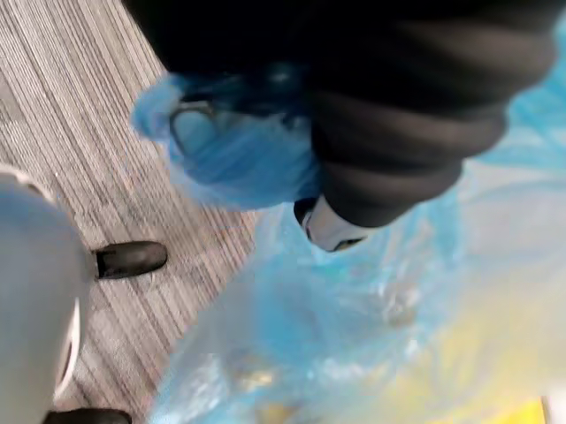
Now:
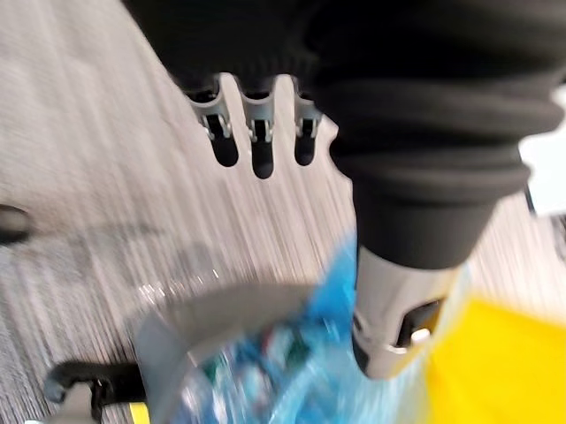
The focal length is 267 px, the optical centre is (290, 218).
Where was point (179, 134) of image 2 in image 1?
hidden
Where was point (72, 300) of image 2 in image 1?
[201, 301]
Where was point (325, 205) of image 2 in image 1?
hidden
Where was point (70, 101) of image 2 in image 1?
hidden
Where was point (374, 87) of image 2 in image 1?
on the gripper
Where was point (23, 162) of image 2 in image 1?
[143, 197]
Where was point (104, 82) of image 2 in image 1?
hidden
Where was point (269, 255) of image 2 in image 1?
hidden
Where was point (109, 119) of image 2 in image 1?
hidden
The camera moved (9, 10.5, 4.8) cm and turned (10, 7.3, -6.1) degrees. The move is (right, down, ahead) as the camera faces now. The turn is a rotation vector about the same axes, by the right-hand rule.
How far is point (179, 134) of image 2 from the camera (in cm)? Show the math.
In image 1: hidden, so can't triangulate
Estimated depth ≈ 59.7 cm
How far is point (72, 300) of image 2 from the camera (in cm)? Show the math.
In image 1: (201, 301)
Lens distortion: small
Without the rotation = (201, 301) rotated by (-10, -7.3, 6.1) degrees = (141, 349)
Shift in x = 141 − 72 = 69 px
Pixels from centre = 141 − 290 = -149 px
Depth = (focal length × move right − pixels from centre × move ahead) ÷ shift = (267 × 9 − (-149) × 4.8) ÷ 69 = (2403 − (-715.2)) ÷ 69 = 3118.2 ÷ 69 = 45.2 cm
